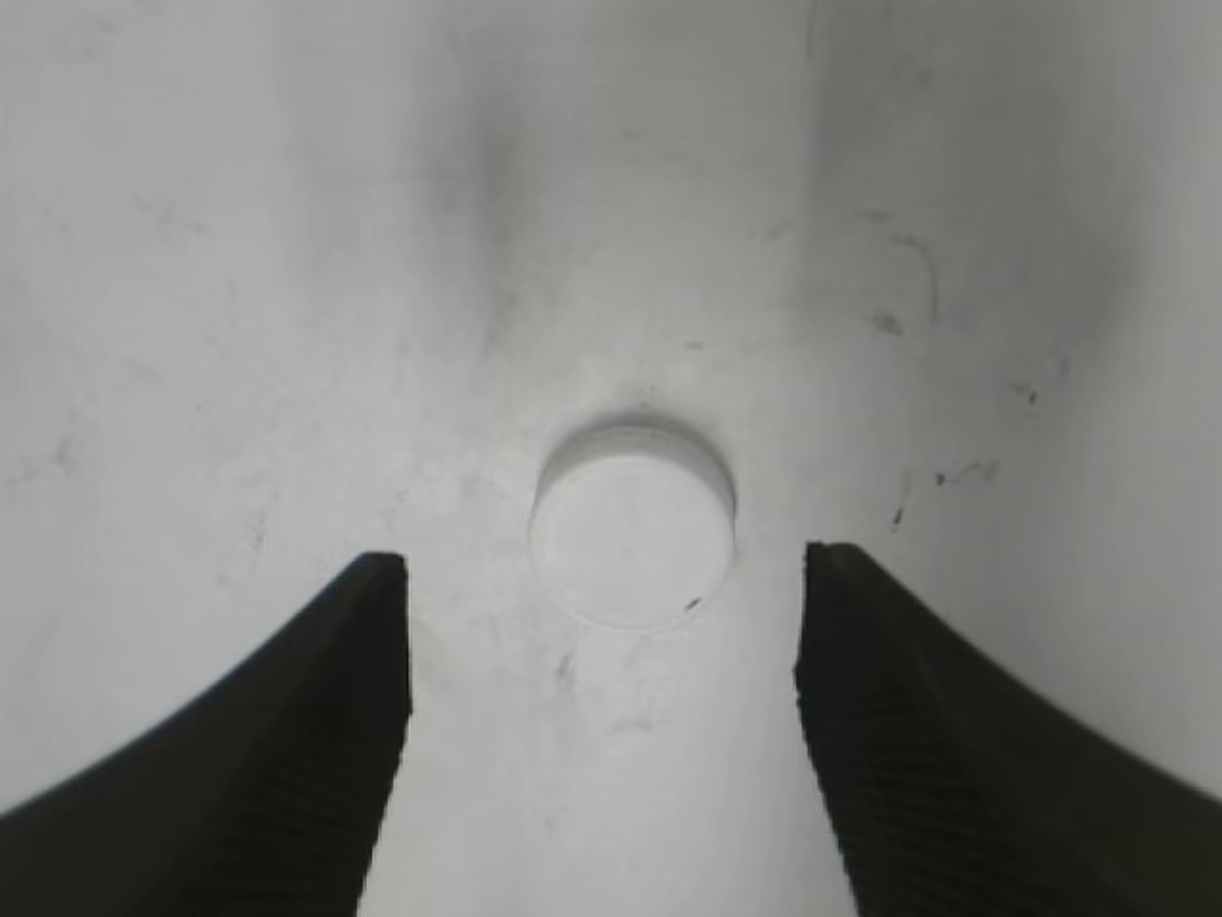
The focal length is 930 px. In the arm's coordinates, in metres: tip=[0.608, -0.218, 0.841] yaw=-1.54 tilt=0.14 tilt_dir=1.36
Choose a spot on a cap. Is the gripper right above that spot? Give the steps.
Cap: pixel (632, 526)
Where the gripper would land: (639, 456)
Error right in the image ≈ 0.000 m
Error up in the image ≈ -0.013 m
Image right, in the arm's axes = (cos(yaw), sin(yaw)) = (cos(-1.54), sin(-1.54)) = (0.031, -1.000)
Image up, in the arm's axes = (-sin(yaw), cos(yaw)) = (1.000, 0.031)
Move = error right × image right + error up × image up = 0.000 × (0.031, -1.000) + (-0.013) × (1.000, 0.031) = (-0.013, 0.000) m
Goal = tip + move = (0.608, -0.218) + (-0.013, 0.000) = (0.595, -0.218) m
Distance to move = √((-0.013)² + 0.000²) = 0.013 m
Lined up (within 0.02 m)? 0.013 < 0.02, so yes
